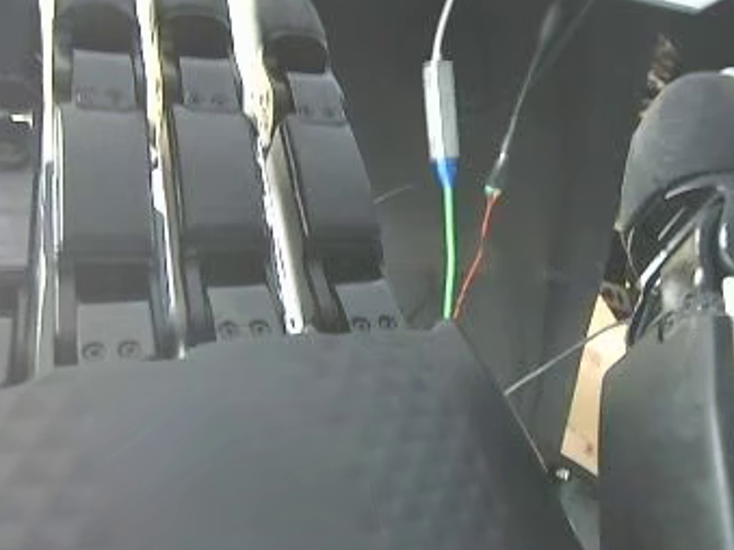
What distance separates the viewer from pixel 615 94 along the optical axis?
93.7cm

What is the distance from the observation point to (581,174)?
37.22 inches

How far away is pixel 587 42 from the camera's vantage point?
2.969ft

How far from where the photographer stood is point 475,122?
0.87 metres

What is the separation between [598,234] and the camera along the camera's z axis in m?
0.98

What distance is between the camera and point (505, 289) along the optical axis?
941 millimetres

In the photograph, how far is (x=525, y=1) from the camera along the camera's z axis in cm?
86.1
